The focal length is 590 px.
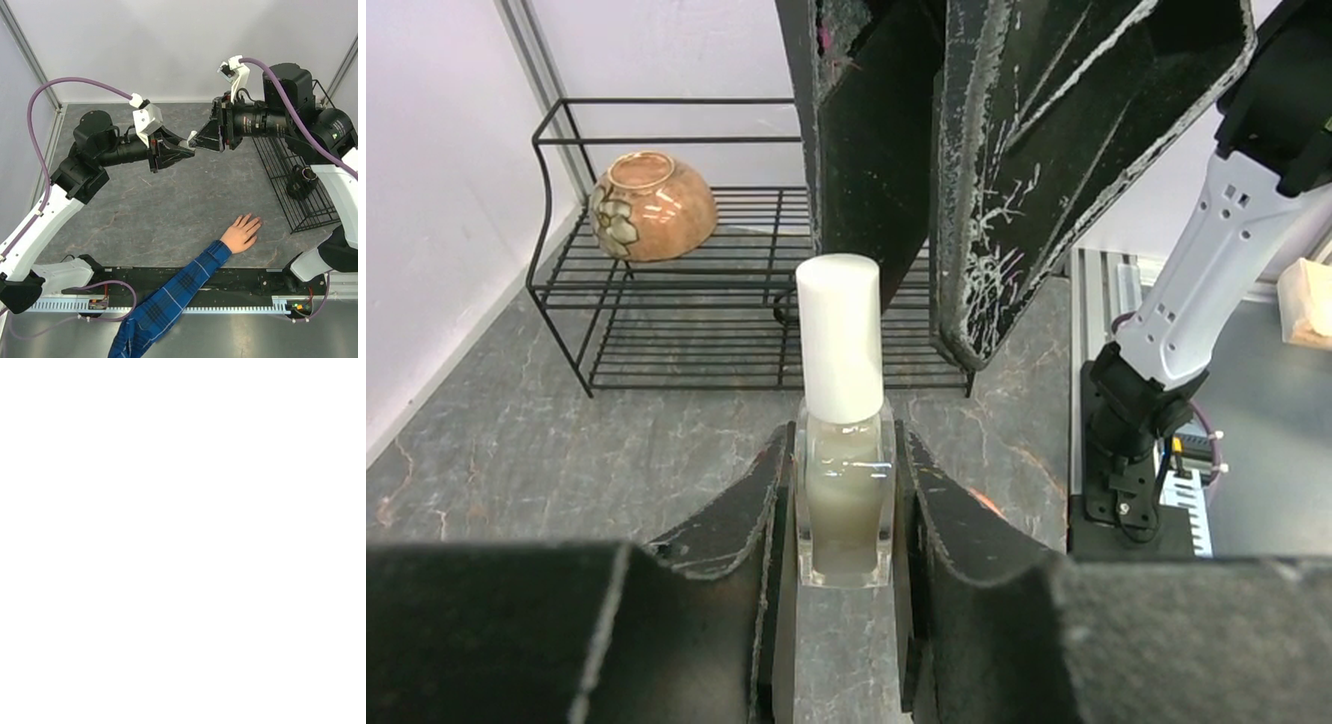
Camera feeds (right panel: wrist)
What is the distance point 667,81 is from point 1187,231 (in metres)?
0.652

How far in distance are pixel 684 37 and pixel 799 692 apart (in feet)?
2.378

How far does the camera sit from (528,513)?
574 millimetres

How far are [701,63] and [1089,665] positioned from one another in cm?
82.6

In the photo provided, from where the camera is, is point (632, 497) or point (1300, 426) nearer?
point (632, 497)

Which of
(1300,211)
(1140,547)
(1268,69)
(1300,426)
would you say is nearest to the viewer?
(1268,69)

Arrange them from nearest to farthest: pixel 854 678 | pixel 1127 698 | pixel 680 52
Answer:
pixel 1127 698 < pixel 854 678 < pixel 680 52

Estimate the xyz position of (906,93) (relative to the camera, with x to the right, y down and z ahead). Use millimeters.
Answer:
(10, -59, 128)

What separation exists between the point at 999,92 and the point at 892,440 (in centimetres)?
6.8

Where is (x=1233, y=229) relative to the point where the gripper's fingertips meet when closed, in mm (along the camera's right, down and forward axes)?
(247, -106, 233)

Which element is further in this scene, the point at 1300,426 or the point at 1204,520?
the point at 1300,426

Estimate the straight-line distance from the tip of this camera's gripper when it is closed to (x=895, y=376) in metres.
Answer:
0.532

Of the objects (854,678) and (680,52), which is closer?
(854,678)

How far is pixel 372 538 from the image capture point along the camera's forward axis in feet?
1.832

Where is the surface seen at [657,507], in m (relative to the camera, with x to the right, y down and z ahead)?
(-0.198, 0.141, 0.579)

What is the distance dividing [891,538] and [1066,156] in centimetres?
8.0

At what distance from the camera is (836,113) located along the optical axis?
0.117 metres

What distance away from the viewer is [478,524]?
22.34 inches

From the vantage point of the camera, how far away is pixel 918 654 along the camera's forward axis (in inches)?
3.99

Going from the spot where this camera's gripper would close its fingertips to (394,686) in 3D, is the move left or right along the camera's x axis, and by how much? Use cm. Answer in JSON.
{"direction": "left", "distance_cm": 2.1}

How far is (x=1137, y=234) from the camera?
2.598 ft

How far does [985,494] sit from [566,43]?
2.466ft

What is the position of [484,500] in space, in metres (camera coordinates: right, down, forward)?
(-0.372, 0.136, 0.584)

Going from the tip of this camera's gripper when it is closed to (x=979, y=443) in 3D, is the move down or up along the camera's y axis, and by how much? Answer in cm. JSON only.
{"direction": "down", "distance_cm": 6.6}

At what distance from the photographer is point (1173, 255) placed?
0.436 meters

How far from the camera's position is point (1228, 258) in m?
0.397

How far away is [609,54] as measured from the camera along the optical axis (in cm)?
74.7
